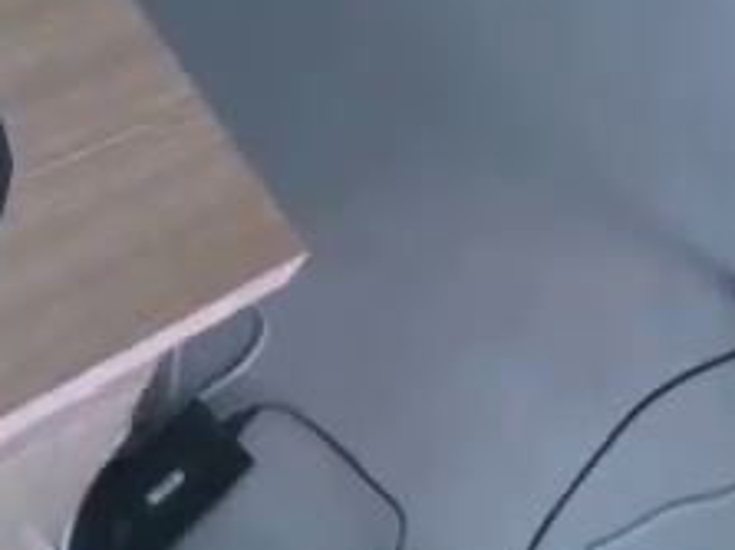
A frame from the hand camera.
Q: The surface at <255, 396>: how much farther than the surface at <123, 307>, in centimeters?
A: 87
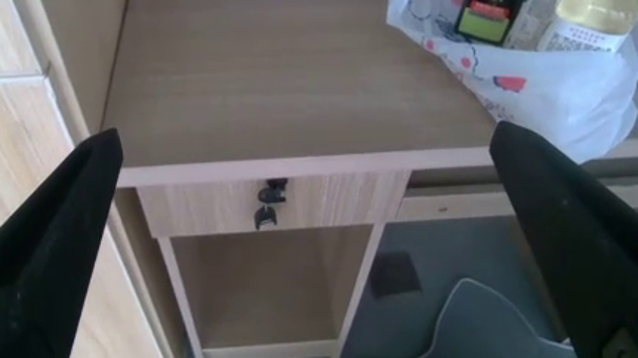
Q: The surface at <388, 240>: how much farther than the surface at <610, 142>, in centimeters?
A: 75
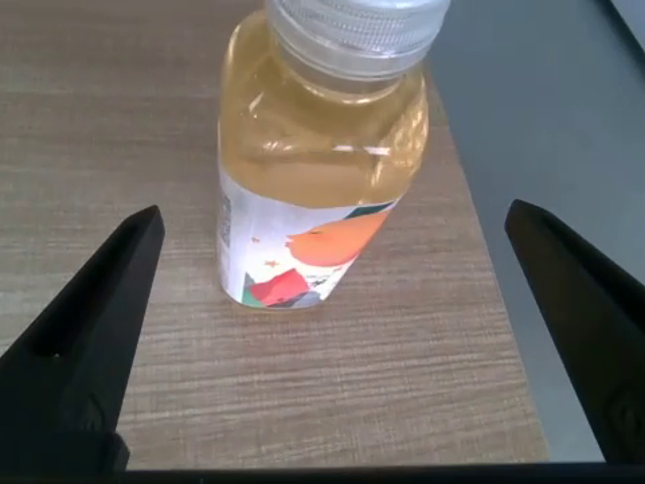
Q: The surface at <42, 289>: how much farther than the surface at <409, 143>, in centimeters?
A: 9
